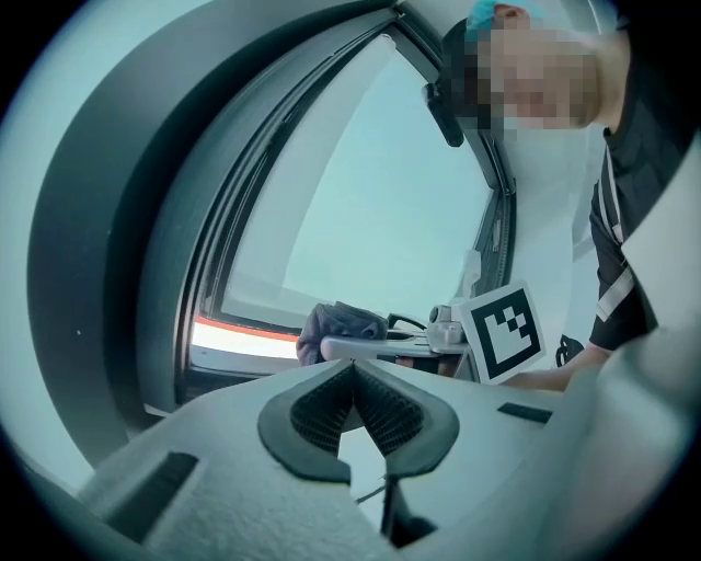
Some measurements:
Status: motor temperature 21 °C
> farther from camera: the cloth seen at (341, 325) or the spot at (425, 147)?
the spot at (425, 147)
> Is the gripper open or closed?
Closed, tips touching
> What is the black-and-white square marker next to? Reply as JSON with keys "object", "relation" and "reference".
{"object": "black-and-white square marker", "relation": "next to", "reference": "person's arm"}
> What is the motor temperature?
The motor temperature is 21 °C.
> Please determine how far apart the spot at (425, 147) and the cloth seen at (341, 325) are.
roughly 49.7 cm
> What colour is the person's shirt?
Mostly black
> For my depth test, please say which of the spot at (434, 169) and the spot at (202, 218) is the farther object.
the spot at (434, 169)
